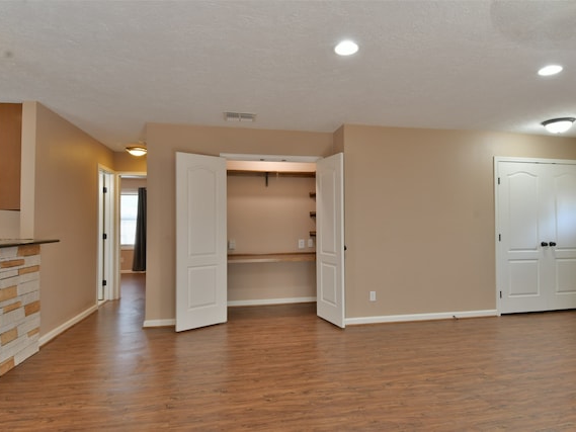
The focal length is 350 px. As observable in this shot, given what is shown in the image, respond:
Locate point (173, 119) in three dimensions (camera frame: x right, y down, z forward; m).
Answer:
(-1.39, -1.17, 4.32)

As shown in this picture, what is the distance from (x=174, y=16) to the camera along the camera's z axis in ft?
7.04

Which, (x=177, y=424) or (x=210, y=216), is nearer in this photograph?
(x=177, y=424)

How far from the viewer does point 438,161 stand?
4.61 metres

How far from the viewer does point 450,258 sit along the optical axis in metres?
4.59

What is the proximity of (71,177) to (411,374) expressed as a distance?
14.8 feet

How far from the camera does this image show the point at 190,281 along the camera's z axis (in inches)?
169

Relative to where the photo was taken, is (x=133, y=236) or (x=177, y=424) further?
(x=133, y=236)

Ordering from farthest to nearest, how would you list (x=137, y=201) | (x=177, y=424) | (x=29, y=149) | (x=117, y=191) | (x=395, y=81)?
(x=137, y=201) > (x=117, y=191) > (x=29, y=149) > (x=395, y=81) > (x=177, y=424)

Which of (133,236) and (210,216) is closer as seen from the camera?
(210,216)

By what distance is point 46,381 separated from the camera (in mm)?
2885

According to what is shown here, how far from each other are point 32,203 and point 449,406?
4.22m

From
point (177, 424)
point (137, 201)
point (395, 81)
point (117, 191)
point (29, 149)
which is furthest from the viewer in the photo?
point (137, 201)

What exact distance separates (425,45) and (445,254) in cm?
298

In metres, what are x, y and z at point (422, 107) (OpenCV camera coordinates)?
(1.48, -1.19, 3.78)

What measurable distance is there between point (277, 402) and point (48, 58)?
3.09 metres

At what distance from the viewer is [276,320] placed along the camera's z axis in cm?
461

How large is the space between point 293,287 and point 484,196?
311 centimetres

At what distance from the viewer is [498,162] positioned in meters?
4.71

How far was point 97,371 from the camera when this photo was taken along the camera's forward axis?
3.07m

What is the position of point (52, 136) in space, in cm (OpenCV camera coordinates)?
(-265, -90, 403)

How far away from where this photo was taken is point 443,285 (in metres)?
4.57

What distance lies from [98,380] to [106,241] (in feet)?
11.5
